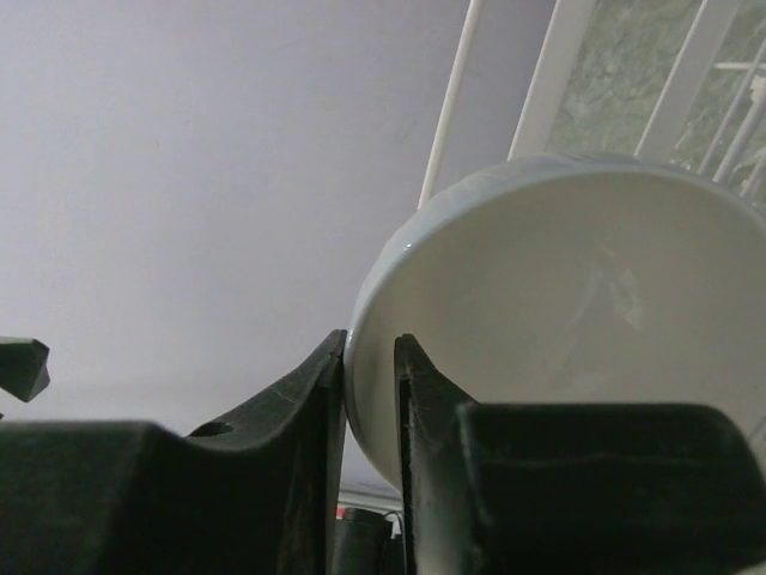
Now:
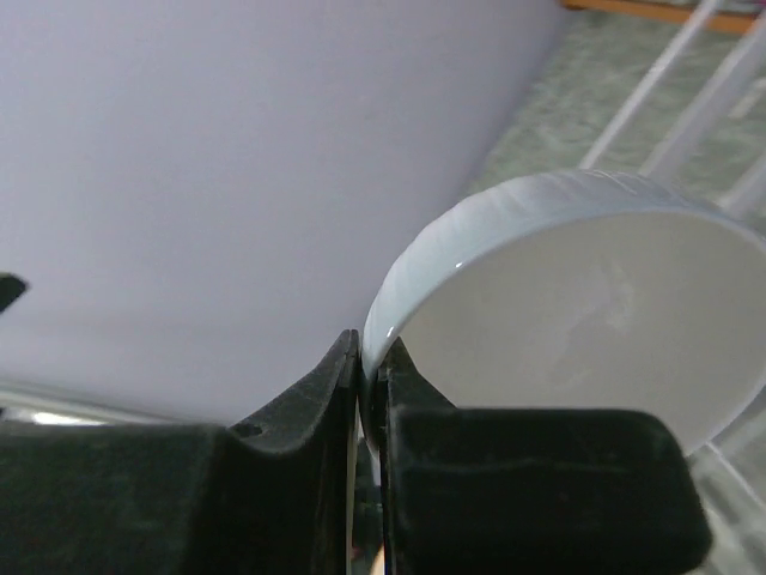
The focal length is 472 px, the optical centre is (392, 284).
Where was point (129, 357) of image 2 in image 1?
hidden
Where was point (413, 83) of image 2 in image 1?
[434, 99]
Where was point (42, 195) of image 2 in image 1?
[137, 278]
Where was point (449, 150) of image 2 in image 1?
[490, 158]
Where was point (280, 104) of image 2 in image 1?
[313, 152]
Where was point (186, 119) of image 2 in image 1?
[235, 185]
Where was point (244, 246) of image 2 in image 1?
[310, 296]
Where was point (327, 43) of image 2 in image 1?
[342, 84]
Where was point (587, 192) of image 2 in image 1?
moved
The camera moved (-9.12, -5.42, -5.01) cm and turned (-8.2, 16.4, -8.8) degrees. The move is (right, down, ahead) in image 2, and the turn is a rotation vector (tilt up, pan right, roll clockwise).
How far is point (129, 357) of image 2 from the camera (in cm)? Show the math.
In image 1: hidden, so can't triangulate
Depth by eye ≈ 75.8 cm
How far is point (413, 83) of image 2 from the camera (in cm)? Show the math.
In image 1: (434, 99)
Lens distortion: small
Without the rotation = (434, 99) rotated by (8.2, -16.4, 8.8) degrees = (332, 13)
Shift in x = 332 - 413 = -81 px
Pixels from centre = 332 - 392 = -60 px
Depth = (focal length · move right - pixels from centre · move ahead) / shift = (472 · (-9.12) - (-60) · (-5.01)) / (-81) = (-4304.64 - 300.6) / (-81) = -4605.24 / (-81) = 56.9 cm
